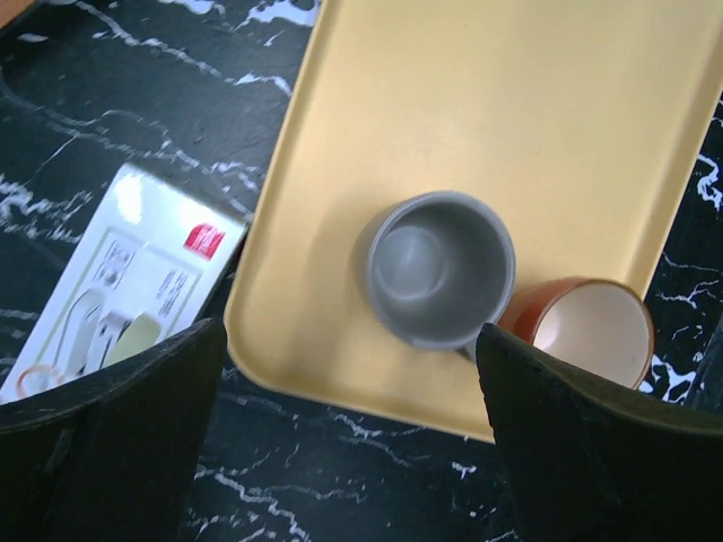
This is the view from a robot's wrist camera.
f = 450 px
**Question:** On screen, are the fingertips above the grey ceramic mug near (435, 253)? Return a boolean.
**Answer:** False

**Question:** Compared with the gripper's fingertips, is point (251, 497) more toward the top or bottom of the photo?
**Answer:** Bottom

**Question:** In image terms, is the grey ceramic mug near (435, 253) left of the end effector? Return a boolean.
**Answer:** False

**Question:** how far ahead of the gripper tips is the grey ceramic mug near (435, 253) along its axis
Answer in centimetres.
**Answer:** Approx. 7.5 centimeters

